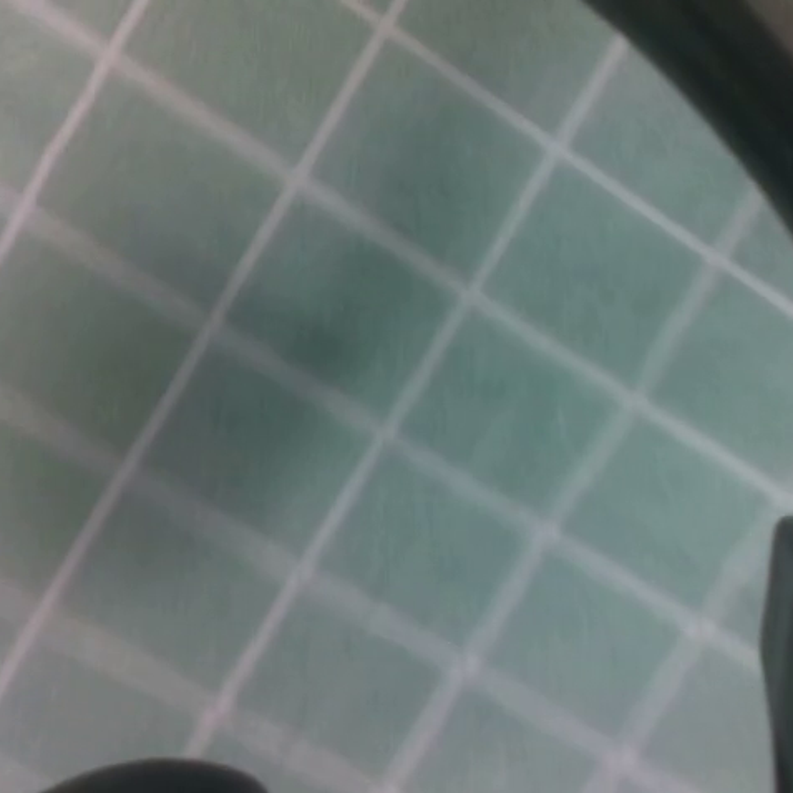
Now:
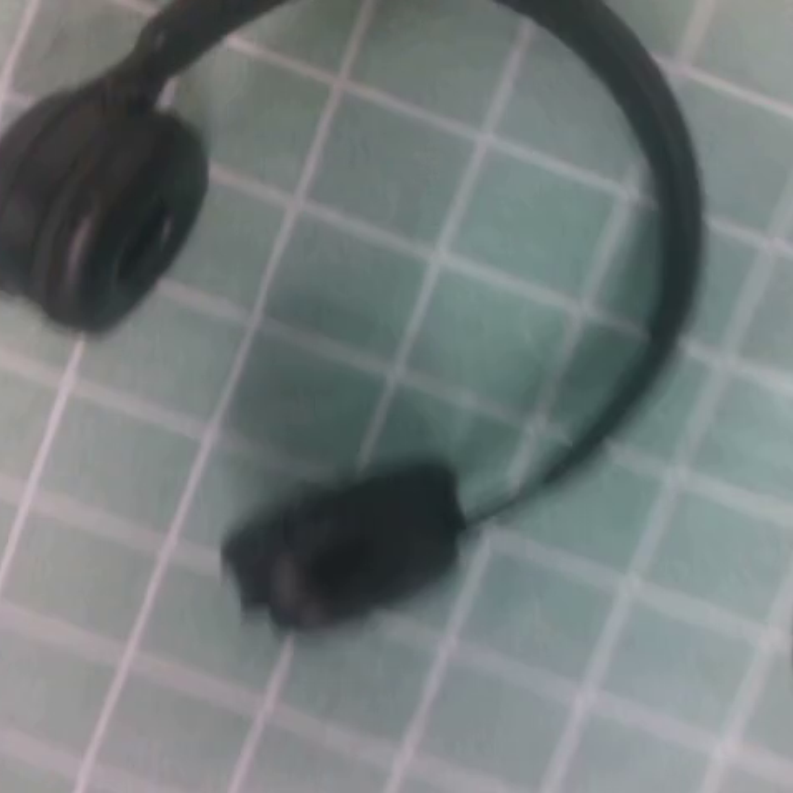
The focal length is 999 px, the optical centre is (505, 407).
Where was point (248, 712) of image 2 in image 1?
out of view
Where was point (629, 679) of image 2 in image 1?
out of view
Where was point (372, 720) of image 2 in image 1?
out of view
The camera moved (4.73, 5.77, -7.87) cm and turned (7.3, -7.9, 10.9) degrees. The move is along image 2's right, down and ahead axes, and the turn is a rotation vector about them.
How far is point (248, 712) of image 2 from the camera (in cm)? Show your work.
Match in image 1: out of view, so can't triangulate
Depth: about 33.5 cm
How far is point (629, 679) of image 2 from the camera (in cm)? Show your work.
Match in image 1: out of view, so can't triangulate
Depth: about 33.1 cm
